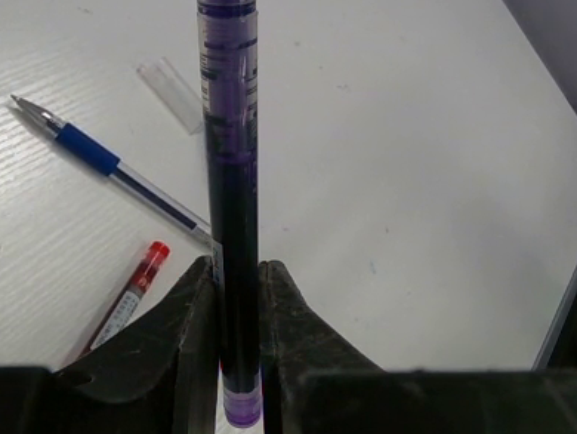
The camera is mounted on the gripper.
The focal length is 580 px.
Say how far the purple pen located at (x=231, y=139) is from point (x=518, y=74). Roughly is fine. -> Best guess: 52 cm.
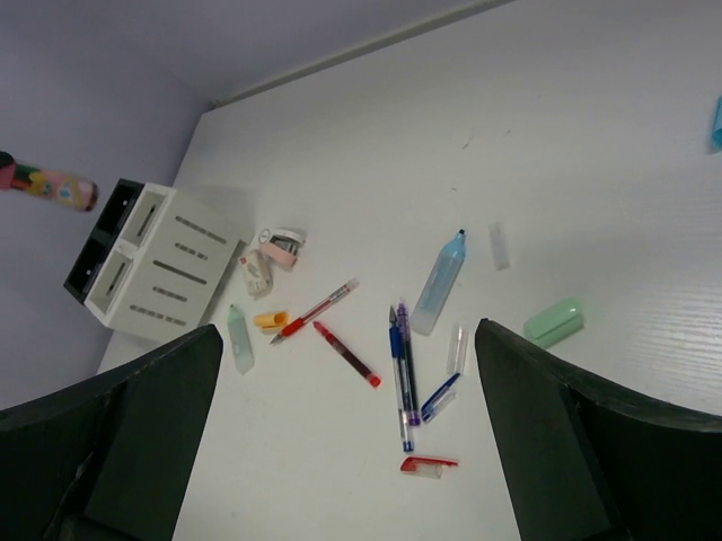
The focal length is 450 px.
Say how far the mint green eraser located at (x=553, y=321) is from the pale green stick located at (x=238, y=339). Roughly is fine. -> Best guess: 38 cm.
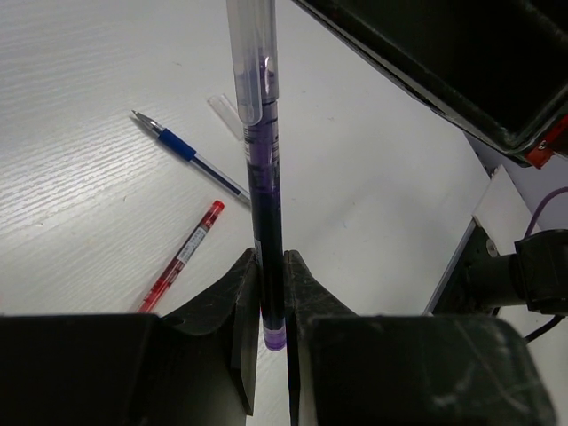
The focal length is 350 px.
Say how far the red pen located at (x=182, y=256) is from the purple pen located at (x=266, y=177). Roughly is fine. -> Best guess: 16 cm.
